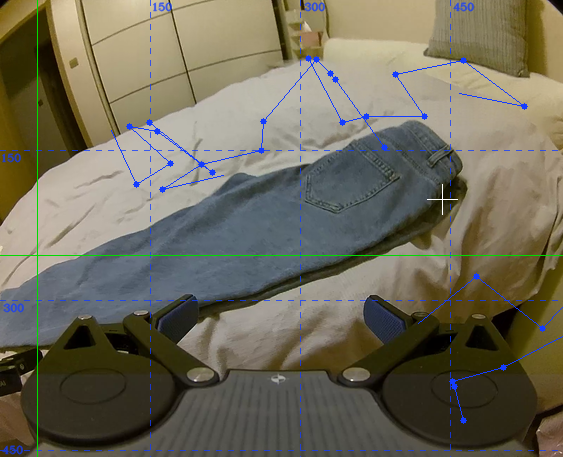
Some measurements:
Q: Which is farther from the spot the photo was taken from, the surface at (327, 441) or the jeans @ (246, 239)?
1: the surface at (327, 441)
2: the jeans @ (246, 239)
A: 2: the jeans @ (246, 239)
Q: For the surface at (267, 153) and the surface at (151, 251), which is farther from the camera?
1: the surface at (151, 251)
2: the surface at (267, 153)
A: 2: the surface at (267, 153)
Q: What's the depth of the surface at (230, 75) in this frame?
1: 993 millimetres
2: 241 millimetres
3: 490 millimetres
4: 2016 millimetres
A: 4: 2016 millimetres
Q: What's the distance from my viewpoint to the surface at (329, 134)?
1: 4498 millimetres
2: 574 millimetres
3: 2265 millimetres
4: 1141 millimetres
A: 2: 574 millimetres
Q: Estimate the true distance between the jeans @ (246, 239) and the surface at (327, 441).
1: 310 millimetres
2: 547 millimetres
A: 1: 310 millimetres
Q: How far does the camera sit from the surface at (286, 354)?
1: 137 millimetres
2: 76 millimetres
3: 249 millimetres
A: 3: 249 millimetres
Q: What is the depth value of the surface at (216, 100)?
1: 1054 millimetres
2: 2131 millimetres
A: 1: 1054 millimetres
